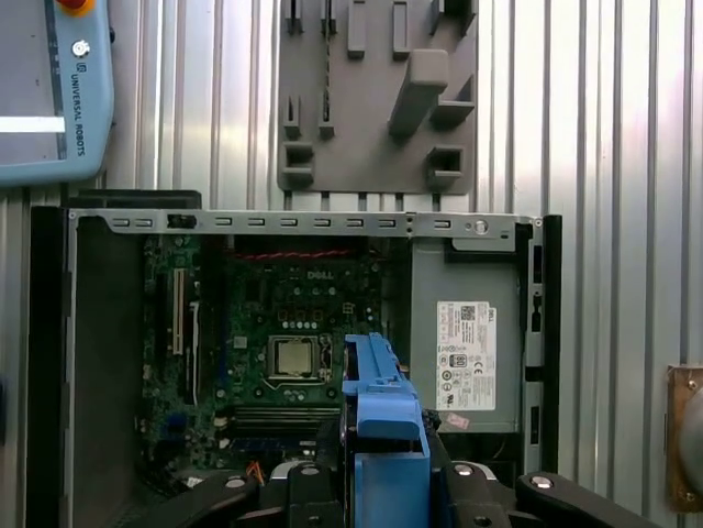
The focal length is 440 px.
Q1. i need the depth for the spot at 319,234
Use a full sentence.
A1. The distance from the camera to the spot at 319,234 is 29.3 centimetres.

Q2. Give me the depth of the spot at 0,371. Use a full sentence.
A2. Along the camera's viewing axis, the spot at 0,371 is 45.3 centimetres out.

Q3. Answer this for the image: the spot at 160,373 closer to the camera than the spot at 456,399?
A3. No

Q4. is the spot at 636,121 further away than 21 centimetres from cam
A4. Yes

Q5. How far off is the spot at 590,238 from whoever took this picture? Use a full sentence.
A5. From the viewpoint of this photo, the spot at 590,238 is 47.1 centimetres away.

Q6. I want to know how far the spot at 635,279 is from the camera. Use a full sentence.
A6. The camera depth at the spot at 635,279 is 47.1 centimetres.

